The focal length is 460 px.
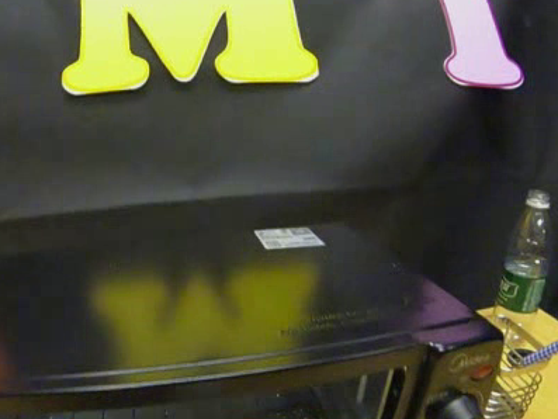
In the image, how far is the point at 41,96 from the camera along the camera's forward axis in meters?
0.490

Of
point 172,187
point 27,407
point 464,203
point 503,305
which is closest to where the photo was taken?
point 27,407

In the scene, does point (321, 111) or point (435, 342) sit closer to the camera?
point (435, 342)

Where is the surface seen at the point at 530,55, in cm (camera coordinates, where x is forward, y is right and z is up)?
(65.5, 45.0, 31.7)

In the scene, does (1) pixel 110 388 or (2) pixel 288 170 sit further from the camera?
(2) pixel 288 170

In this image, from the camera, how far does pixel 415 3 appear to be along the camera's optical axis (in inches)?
23.82

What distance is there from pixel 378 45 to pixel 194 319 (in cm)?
55.3

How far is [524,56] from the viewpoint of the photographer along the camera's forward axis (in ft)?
2.142

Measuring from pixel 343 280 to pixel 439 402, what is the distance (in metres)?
0.101

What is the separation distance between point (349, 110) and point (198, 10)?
254 mm

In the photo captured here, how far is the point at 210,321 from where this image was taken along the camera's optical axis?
21.1 cm

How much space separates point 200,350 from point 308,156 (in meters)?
0.461

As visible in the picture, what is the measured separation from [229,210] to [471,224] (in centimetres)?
39.3

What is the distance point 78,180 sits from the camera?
1.707 feet

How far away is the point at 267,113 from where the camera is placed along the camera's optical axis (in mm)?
594

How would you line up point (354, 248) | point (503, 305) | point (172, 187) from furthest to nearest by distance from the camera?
point (172, 187) → point (503, 305) → point (354, 248)

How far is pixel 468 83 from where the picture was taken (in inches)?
24.85

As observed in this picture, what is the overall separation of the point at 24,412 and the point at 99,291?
0.111m

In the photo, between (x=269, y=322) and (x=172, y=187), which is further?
(x=172, y=187)

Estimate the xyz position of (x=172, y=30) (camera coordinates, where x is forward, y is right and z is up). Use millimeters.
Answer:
(540, -127, 273)

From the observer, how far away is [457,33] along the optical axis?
61.7cm

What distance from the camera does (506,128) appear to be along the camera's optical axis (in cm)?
66.6

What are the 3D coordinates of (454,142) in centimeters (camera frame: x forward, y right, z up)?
(64.6, 27.0, 12.1)
